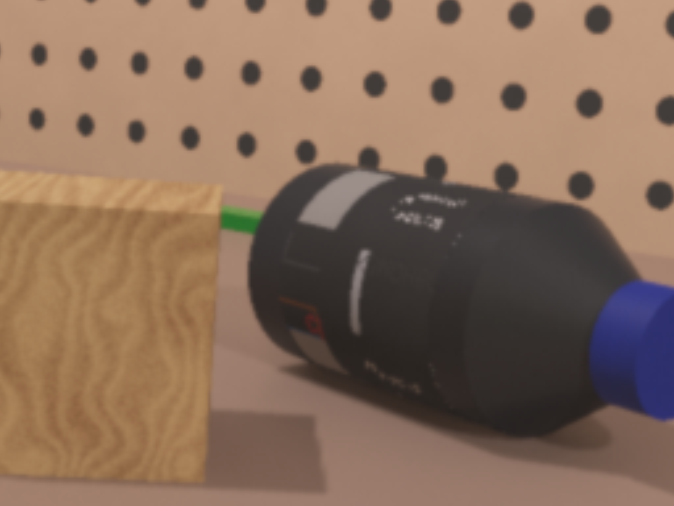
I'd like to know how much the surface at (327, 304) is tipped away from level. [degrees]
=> 83
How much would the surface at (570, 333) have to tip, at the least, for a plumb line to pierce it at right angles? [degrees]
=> 82
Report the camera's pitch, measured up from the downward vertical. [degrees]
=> 81
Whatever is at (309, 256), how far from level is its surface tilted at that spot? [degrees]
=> 76
